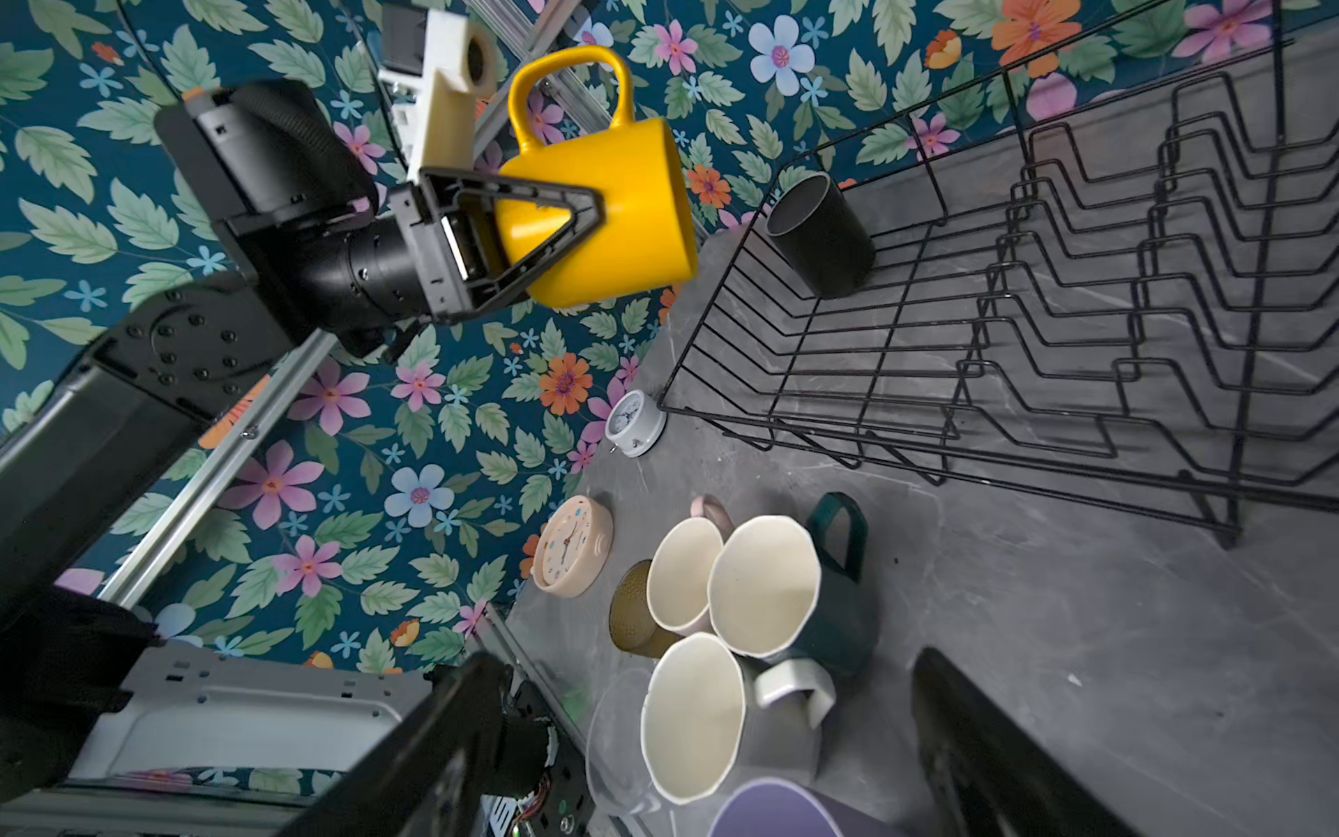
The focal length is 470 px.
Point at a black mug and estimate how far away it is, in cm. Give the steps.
Position in the image: (816, 231)
Edge pixels: (786, 192), (860, 284)
Apparent span = sqrt((860 - 786)^2 + (284 - 192)^2) = 118 px
Physical span: about 12.2 cm
Depth = focal length * physical span / apparent span = 470 * 12.2 / 118 = 48.6 cm
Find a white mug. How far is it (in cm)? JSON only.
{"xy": [746, 716], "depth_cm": 26.1}
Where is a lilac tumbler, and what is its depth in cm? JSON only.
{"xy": [769, 809], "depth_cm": 22.9}
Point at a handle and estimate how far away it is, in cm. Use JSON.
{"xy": [797, 675], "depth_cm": 26.5}
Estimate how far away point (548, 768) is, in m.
0.475
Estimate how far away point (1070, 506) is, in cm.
30.3
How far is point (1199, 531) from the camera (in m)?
0.257
